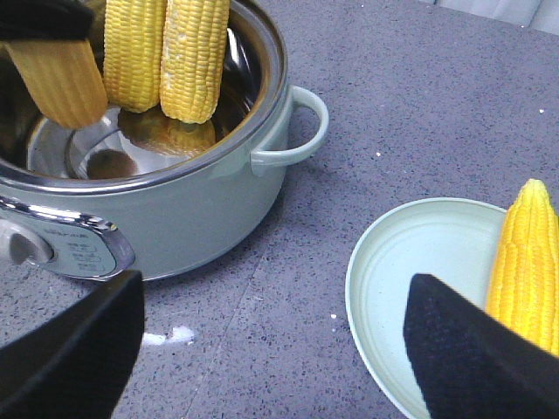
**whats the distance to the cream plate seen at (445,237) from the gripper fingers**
290 millimeters

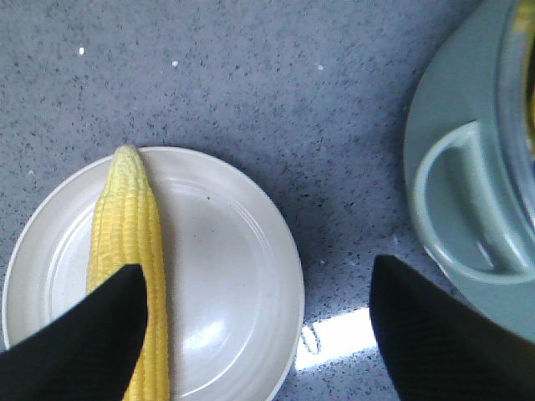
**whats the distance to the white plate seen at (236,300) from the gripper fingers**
176 millimeters

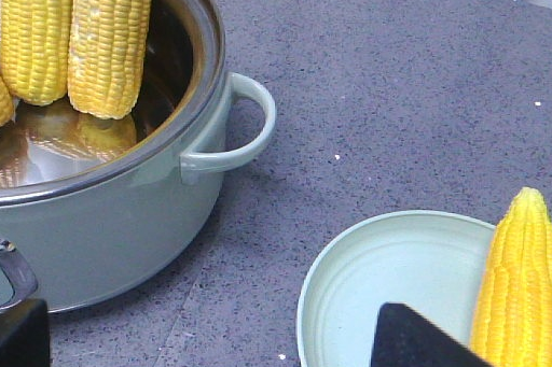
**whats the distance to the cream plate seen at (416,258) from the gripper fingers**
289 millimeters

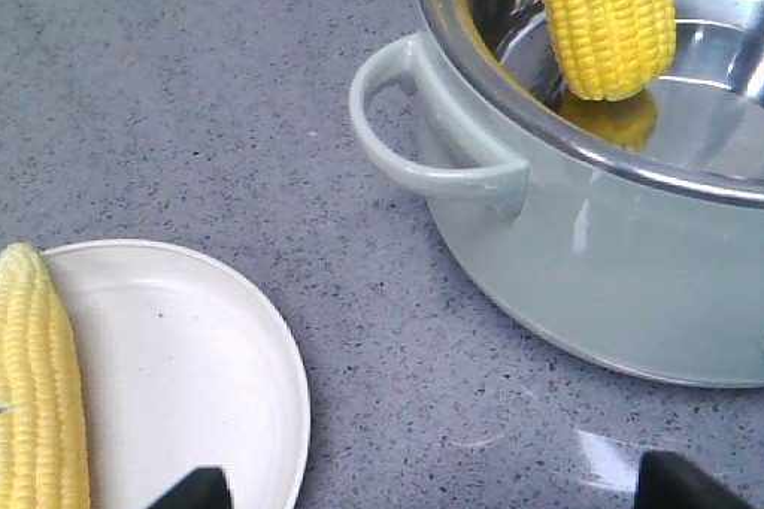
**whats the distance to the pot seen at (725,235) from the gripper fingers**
138 millimeters

